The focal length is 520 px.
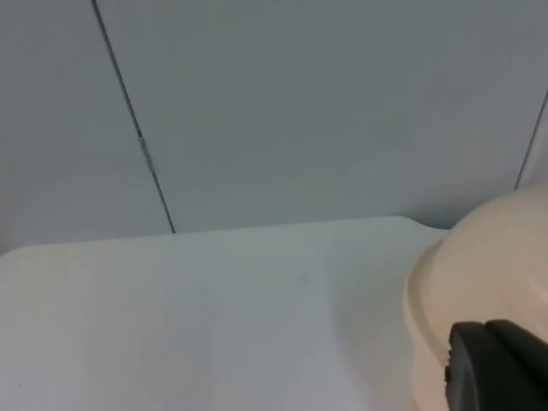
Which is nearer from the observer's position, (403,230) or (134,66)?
(134,66)

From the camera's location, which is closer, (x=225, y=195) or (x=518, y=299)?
(x=518, y=299)

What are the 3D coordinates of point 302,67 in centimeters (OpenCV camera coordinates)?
(2.2, -13.2, 46.9)

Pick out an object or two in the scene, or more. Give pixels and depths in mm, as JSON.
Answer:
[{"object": "grey partition wall", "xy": [299, 111], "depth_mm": 504}]

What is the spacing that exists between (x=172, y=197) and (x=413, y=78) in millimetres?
280

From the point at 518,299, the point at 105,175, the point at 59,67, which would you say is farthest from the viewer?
the point at 105,175

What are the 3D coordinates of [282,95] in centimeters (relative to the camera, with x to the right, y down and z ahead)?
(0.5, -11.1, 48.9)

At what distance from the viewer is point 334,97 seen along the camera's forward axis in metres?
0.49

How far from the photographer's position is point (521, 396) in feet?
0.28

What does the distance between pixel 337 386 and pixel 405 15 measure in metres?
0.33

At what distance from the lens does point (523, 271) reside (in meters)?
0.28

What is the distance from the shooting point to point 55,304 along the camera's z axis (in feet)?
1.86

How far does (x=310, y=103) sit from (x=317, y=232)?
0.561 feet

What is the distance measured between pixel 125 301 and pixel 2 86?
0.24 m

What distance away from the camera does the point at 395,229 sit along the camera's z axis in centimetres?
60.6

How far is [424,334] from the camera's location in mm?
363

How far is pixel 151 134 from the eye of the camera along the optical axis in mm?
515

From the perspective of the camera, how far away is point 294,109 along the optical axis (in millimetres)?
501
